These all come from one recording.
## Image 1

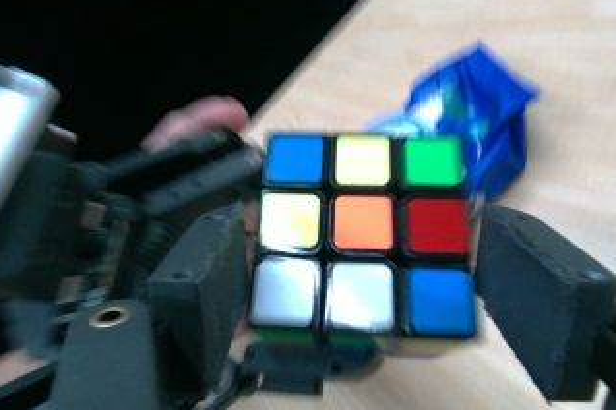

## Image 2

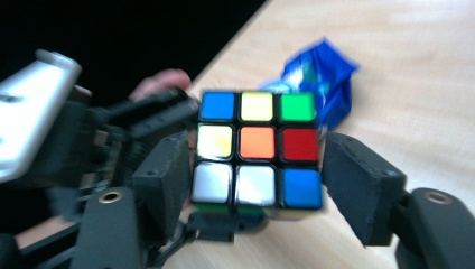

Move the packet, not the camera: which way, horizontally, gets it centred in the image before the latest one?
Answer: Left.
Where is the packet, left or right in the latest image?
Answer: Right.
